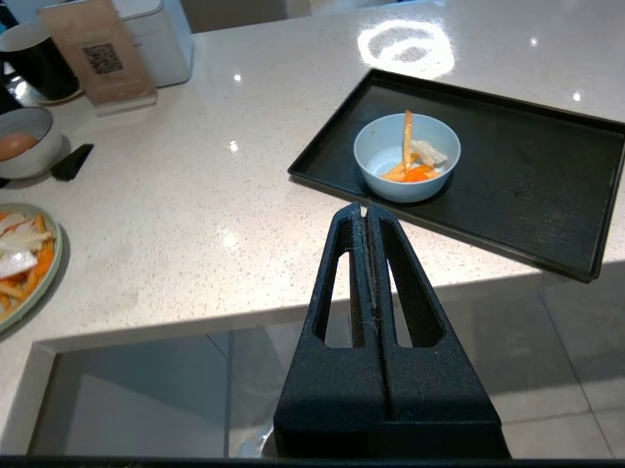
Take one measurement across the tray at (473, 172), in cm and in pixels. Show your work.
Actual size ~ 36.3 cm
Edges: (315, 137), (613, 204)
Apparent size = sqrt((613 - 315)**2 + (204 - 137)**2) = 305 px
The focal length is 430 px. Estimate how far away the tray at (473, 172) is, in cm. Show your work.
Distance = focal length * actual size / apparent size = 430 * 36.3 / 305 = 51.2 cm
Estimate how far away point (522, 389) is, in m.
1.127
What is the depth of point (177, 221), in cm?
52.5
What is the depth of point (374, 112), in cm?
60.5
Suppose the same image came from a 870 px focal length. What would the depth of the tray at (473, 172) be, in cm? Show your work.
Distance = focal length * actual size / apparent size = 870 * 36.3 / 305 = 103.5 cm
